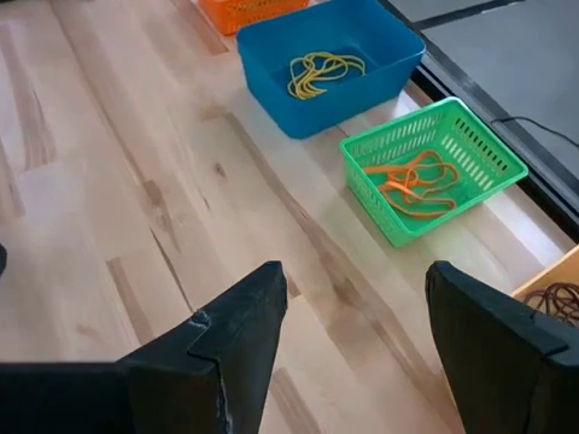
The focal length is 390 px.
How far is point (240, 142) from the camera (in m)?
0.420
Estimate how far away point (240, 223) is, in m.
0.370
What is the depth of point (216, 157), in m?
0.406
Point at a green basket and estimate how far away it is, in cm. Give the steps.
Pixel: (443, 128)
Edge pixels: (360, 200), (488, 128)
Apparent span = sqrt((488 - 360)**2 + (200 - 128)**2) = 147 px
Physical span ~ 15.1 cm
Depth = focal length * physical span / apparent span = 390 * 15.1 / 147 = 40.1 cm
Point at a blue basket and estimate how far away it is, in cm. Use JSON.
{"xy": [341, 25], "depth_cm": 49.9}
